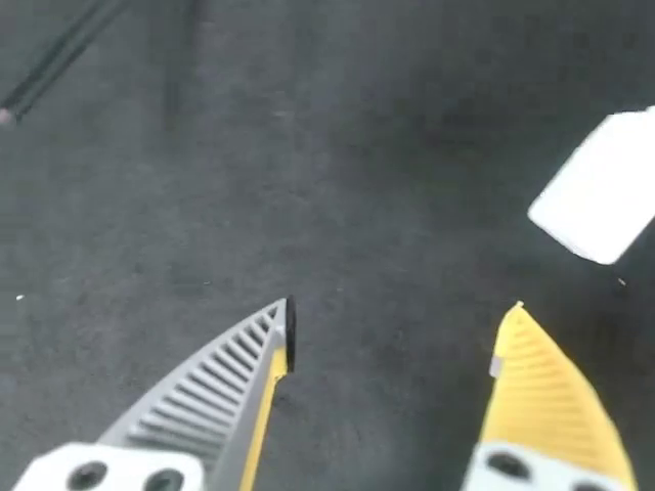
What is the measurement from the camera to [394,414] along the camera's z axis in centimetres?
20.9

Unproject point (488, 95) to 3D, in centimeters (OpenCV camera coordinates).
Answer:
(6.2, -5.1, 16.6)

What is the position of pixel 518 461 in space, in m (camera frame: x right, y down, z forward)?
(0.031, 0.034, 0.071)

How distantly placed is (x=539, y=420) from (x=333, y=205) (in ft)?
0.367

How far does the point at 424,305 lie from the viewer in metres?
0.192

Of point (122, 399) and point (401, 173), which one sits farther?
point (122, 399)

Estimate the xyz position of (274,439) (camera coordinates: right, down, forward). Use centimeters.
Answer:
(-1.9, 9.1, 21.3)

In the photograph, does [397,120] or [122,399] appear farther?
[122,399]

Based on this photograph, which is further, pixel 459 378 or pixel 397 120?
pixel 459 378

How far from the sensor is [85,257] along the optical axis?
0.187 m

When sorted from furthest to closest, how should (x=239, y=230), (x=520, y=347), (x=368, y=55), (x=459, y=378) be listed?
1. (x=459, y=378)
2. (x=239, y=230)
3. (x=368, y=55)
4. (x=520, y=347)

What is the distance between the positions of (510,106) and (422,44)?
0.128 ft

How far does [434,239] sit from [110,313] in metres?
0.137

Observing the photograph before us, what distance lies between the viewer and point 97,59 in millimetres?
164

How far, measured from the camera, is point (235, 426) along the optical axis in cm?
8.4

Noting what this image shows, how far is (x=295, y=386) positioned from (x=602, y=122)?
0.524ft

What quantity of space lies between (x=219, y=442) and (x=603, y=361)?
7.29 inches

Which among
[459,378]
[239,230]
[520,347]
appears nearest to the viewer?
[520,347]

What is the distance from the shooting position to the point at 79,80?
166 millimetres

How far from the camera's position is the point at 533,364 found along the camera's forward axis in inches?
3.87

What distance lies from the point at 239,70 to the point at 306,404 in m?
0.142

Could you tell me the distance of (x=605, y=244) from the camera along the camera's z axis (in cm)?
16.5

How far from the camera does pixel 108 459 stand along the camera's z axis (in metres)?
0.072
